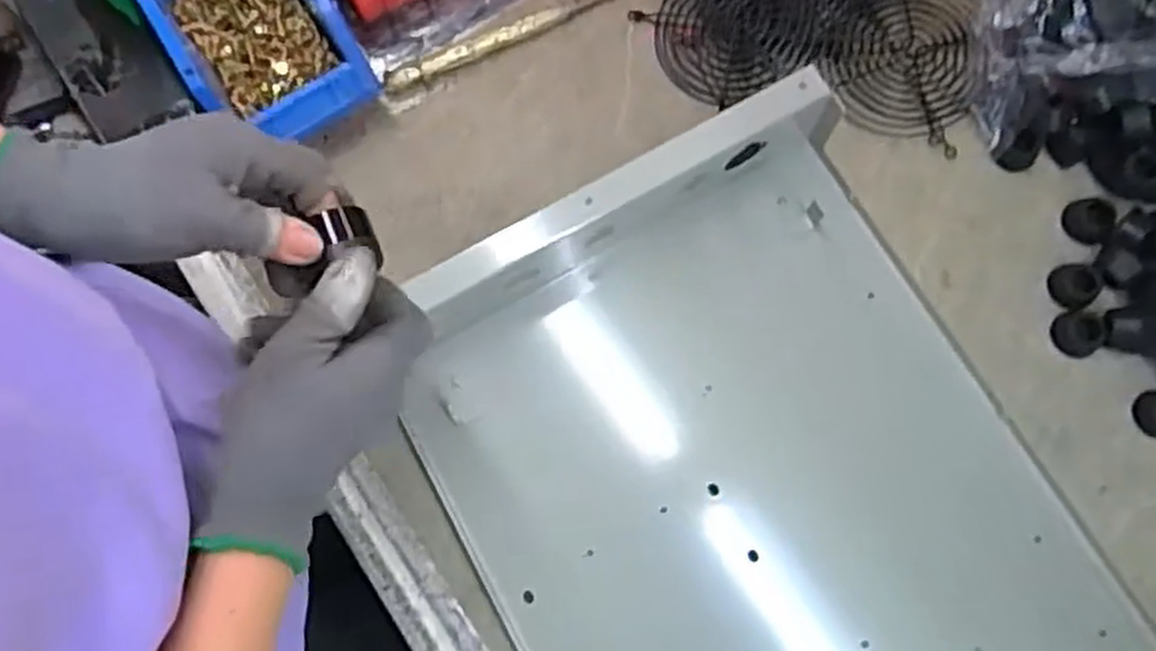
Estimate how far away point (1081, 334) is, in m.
0.528
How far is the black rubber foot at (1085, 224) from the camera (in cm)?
55.4
